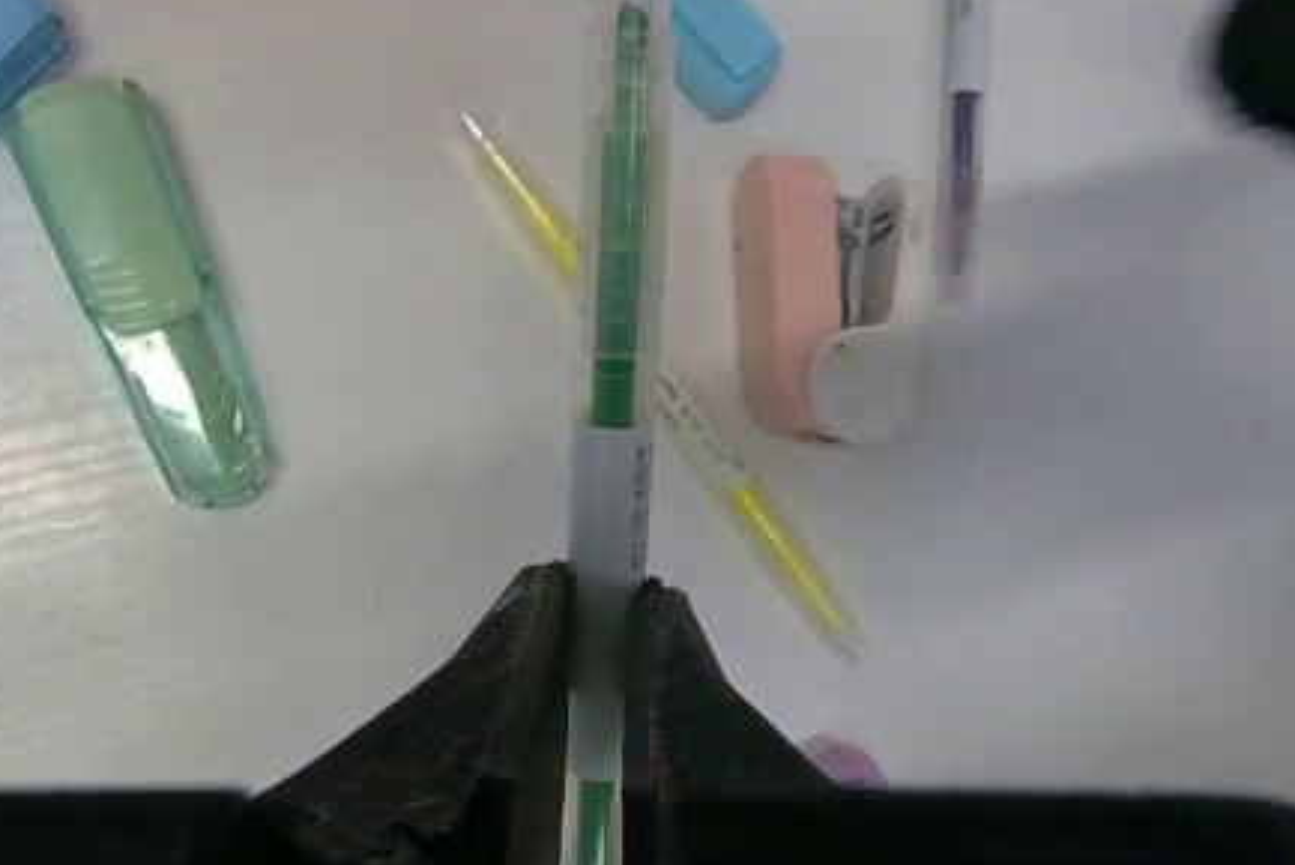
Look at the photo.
Question: Distance from camera: which is greater, the thin yellow pen at <725, 474> or the green highlighter?
Answer: The thin yellow pen.

Question: Grasp planning: width of the green highlighter?
Answer: Approximately 0.9 in.

Question: Where along the depth axis is the thin green pen at <626, 175>, counting from the camera?
Answer: Approximately 5.1 in.

